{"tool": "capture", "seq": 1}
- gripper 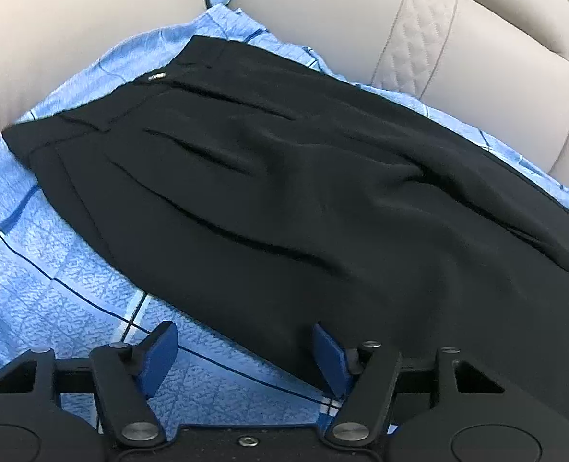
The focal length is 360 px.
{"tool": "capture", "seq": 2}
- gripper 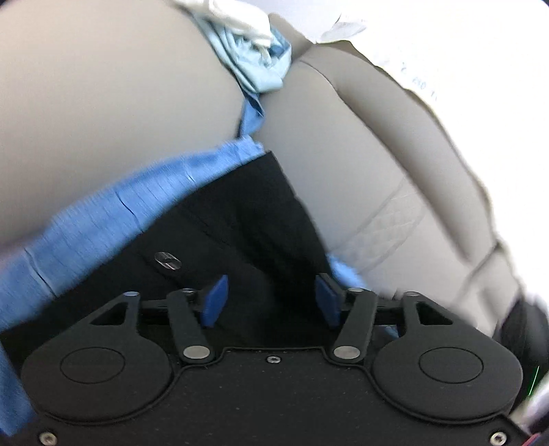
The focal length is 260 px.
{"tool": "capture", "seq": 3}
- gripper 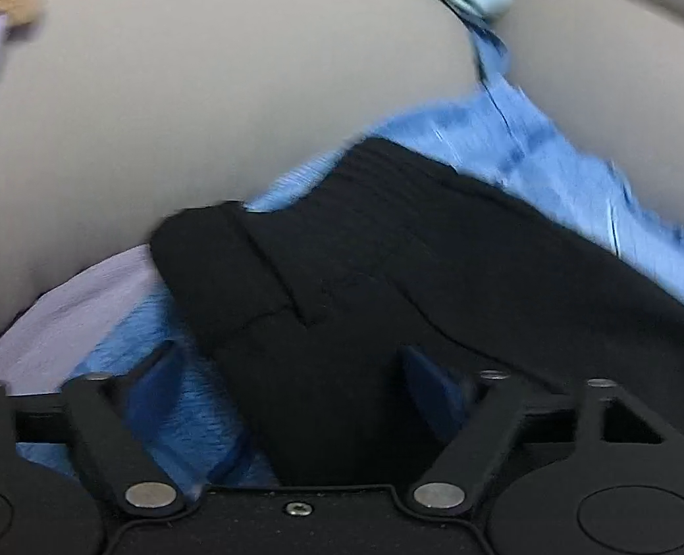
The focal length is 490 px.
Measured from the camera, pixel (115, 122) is 6.7in away.
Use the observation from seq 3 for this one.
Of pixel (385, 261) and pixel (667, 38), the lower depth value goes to pixel (385, 261).
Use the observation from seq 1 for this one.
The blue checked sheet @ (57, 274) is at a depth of 6.3in.
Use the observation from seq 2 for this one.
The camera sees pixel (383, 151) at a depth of 18.4in.
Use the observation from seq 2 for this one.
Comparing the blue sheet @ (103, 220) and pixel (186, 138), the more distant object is pixel (186, 138).
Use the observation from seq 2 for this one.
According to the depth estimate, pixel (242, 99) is 15.7in from the camera.
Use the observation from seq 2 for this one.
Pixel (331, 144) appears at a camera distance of 18.0in.
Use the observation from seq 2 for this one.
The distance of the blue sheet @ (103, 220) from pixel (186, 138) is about 5.7in.
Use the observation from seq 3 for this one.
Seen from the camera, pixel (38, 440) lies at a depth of 3.1in.
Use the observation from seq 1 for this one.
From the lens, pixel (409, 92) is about 19.9in away.
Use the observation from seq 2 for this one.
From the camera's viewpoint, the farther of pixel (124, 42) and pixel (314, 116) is pixel (314, 116).
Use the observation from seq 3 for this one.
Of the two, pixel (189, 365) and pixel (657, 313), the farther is pixel (657, 313).
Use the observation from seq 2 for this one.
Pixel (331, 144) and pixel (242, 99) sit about 7.2in from each other.
